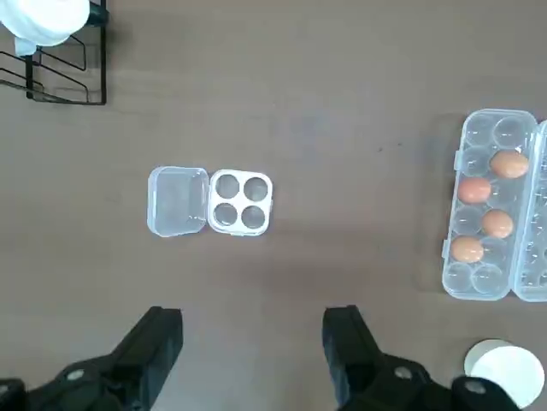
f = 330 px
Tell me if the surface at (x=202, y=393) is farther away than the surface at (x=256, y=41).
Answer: Yes.
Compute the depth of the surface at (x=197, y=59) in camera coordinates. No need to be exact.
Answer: Approximately 542 millimeters.
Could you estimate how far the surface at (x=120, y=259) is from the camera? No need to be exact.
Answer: Approximately 597 millimeters.
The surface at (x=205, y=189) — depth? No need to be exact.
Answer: Approximately 544 millimeters.
